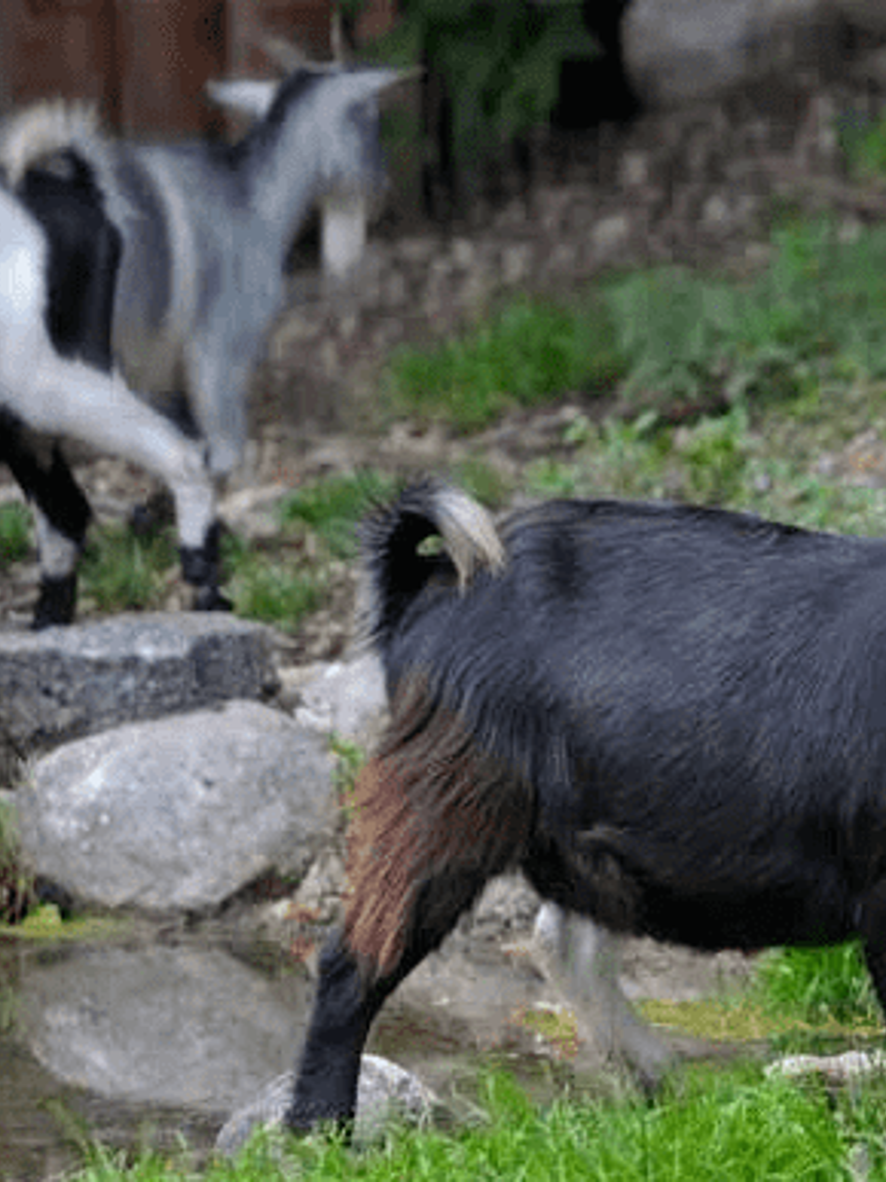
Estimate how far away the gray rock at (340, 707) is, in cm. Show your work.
Edge pixels: (365, 654), (365, 749)
True span ~ 24.9 cm
Span in pixels = 749 - 654 = 95 px
Focal length ~ 7200 px
Depth = focal length * true span / span in pixels = 7200 * 24.9 / 95 = 1887.2 cm
